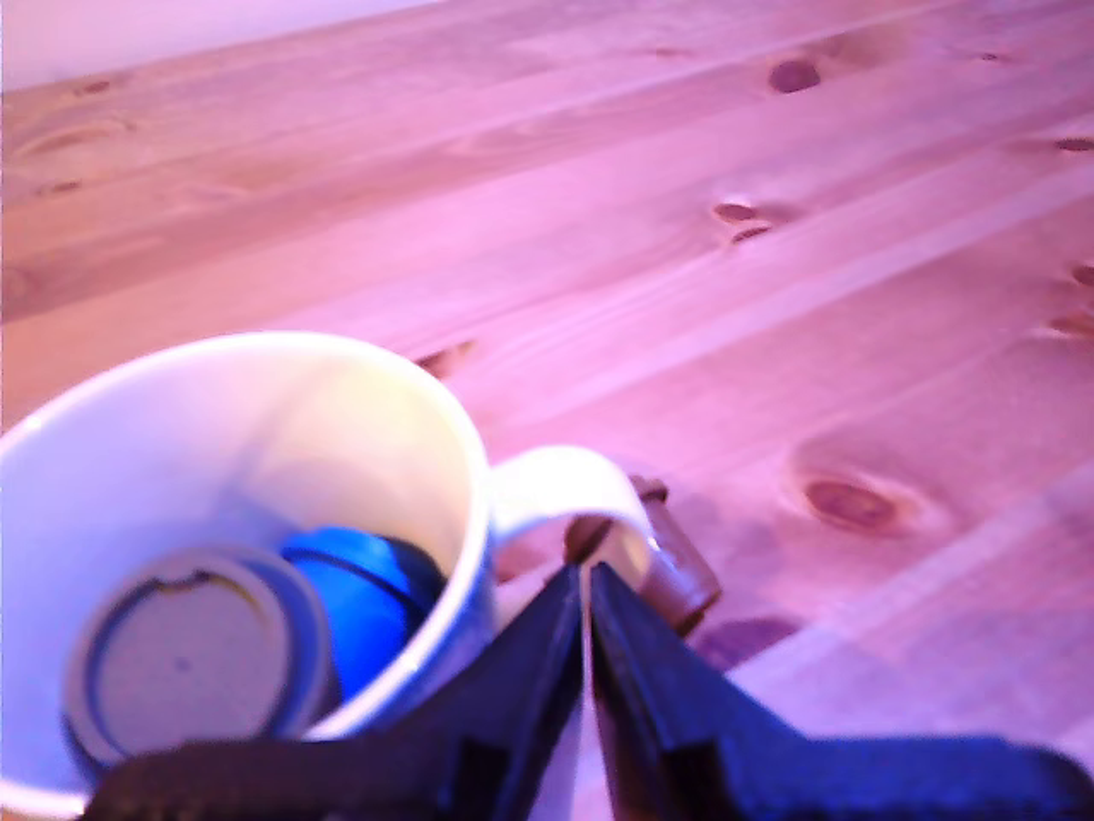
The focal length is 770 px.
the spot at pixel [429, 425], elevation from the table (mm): 74
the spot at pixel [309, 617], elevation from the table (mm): 67
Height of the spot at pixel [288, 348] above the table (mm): 80
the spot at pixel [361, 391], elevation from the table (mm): 73
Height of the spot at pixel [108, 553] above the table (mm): 53
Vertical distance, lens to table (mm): 169
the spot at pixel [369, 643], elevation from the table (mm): 34
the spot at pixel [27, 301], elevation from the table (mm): 0
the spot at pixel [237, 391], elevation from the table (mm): 72
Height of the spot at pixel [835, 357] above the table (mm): 0
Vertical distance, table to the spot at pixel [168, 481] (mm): 57
